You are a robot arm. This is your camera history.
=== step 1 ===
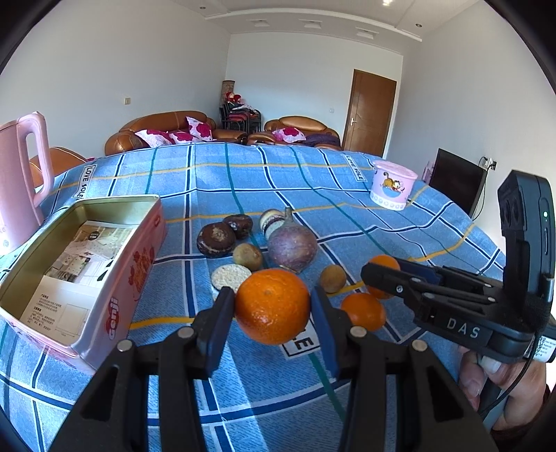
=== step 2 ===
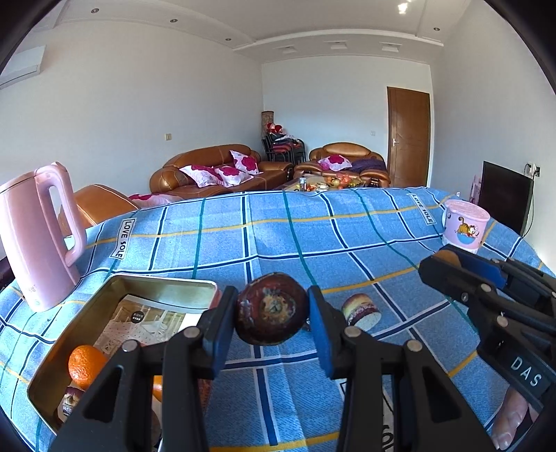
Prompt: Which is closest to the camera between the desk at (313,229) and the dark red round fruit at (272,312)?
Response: The dark red round fruit

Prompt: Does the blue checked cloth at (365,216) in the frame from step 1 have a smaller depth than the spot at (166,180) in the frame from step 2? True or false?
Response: True

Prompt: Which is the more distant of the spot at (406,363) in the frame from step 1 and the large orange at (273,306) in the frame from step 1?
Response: The large orange at (273,306) in the frame from step 1

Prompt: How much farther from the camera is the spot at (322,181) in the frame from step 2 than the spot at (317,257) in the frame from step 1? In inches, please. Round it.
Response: 72 in

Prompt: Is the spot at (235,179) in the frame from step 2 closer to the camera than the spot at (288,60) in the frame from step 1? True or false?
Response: True

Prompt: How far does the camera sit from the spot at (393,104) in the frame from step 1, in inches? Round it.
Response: 121 in

